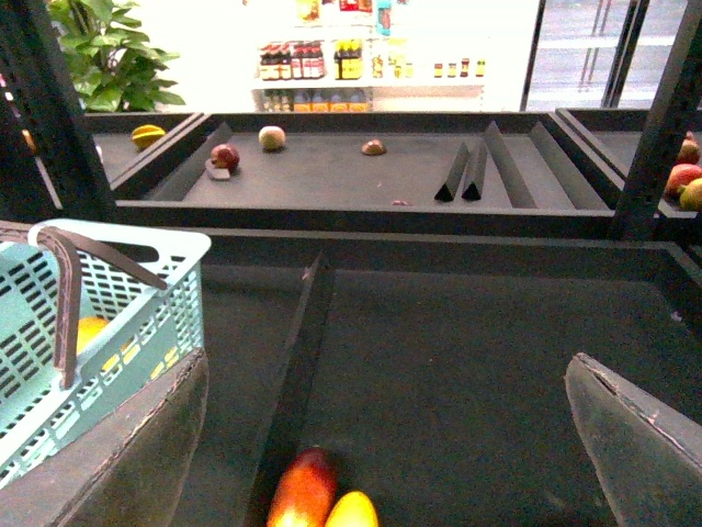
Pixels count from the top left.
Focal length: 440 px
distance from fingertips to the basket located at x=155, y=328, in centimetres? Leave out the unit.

41.9

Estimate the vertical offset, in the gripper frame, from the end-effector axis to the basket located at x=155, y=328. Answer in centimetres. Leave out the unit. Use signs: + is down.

21.4

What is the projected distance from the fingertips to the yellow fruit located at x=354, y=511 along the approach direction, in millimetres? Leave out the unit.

175

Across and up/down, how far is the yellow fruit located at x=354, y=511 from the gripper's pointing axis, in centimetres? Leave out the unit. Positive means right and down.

[-0.5, 35.1]

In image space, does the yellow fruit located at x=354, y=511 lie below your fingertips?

yes

